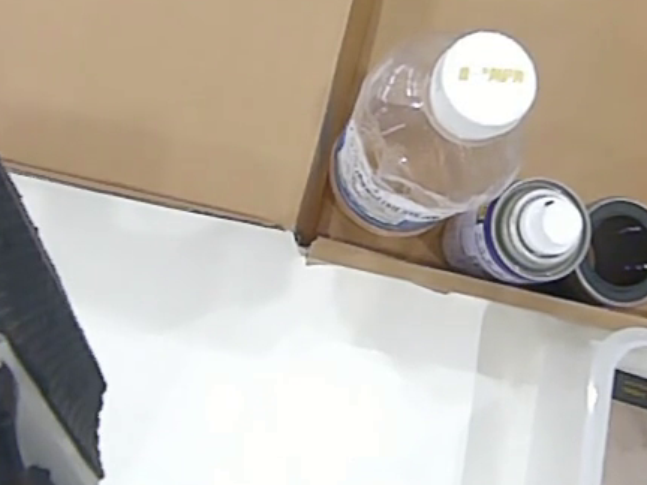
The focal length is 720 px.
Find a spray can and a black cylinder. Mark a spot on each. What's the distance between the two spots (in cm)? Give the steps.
Spray can: at (527, 232), depth ~ 29.8 cm
Black cylinder: at (625, 262), depth ~ 33.4 cm
Difference in the image plane ~ 5.5 cm
Depth difference = 33.4 - 29.8 = 3.6 cm
Straight-line distance = sqrt(difference in the image plane**2 + depth difference**2) = sqrt(5.5**2 + 3.6**2) = 6.6 cm
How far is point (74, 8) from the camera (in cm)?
34.0
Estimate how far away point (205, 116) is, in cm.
32.4
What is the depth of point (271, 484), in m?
0.363
